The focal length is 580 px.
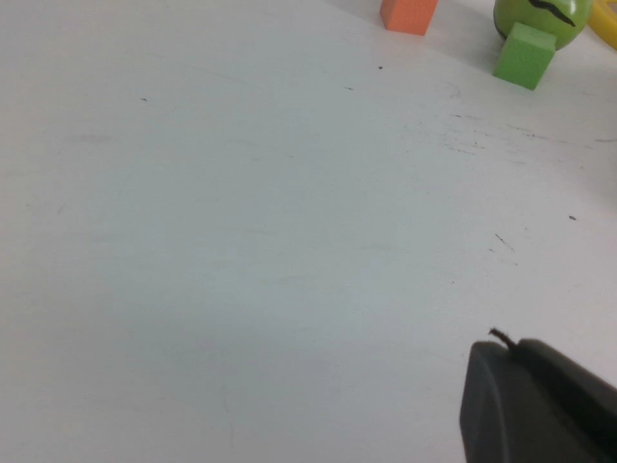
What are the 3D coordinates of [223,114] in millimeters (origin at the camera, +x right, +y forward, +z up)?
(-51, 349, 70)

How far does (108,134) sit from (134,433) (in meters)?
0.17

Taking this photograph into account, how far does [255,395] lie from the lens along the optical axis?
0.22m

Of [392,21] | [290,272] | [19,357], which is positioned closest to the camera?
[19,357]

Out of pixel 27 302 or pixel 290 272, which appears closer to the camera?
pixel 27 302

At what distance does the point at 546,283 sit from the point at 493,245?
0.105 feet

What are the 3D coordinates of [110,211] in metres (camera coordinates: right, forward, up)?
(-0.094, 0.271, 0.009)

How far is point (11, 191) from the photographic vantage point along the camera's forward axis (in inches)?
10.47

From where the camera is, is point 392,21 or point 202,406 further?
point 392,21

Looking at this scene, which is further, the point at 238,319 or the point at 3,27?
the point at 3,27

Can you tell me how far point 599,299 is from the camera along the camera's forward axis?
0.30 meters

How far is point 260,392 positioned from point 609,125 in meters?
0.36

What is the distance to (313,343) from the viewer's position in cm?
24.2

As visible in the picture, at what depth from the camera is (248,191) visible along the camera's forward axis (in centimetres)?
30.2

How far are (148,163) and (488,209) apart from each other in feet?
0.63

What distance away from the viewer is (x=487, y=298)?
286 millimetres

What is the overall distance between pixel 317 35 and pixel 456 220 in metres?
0.21

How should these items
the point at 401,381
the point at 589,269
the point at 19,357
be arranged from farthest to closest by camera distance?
the point at 589,269 → the point at 401,381 → the point at 19,357

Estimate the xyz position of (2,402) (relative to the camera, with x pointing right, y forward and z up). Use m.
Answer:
(-0.105, 0.195, -0.059)

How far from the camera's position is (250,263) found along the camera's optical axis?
0.876ft

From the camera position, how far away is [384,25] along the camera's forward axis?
0.49 metres

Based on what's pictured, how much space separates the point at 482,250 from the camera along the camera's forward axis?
1.021ft

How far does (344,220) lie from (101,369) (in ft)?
0.47
